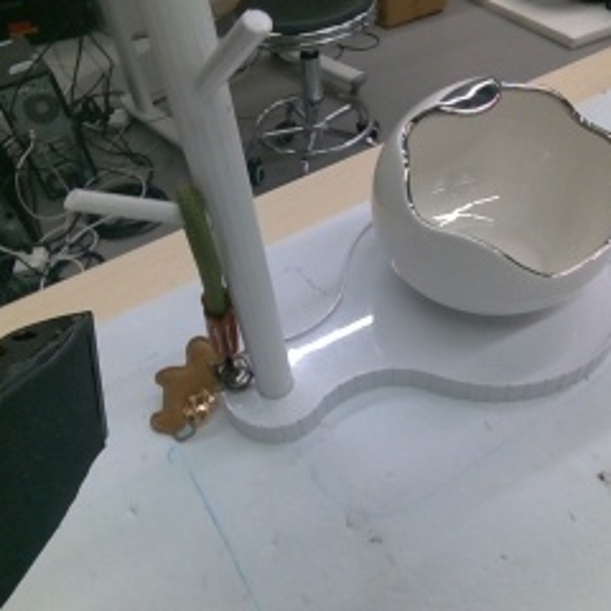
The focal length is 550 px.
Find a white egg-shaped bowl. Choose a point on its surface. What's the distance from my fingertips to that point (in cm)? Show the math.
Where the fingertips would meet: at (358, 342), depth: about 11.4 cm
White egg-shaped bowl: at (500, 202), depth: about 34.0 cm
Ahead = object depth - fingertip depth = 34.0 - 11.4 = 22.6 cm
Right of the fingertips: about 10.7 cm
Down from the fingertips: about -7.1 cm
Distance = sqrt(ahead^2 + right^2 + down^2) = sqrt(22.6^2 + 10.7^2 + (-7.1)^2) = 26.0 cm
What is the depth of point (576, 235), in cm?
31.3
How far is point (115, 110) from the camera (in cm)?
184.6
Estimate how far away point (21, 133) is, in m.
1.443
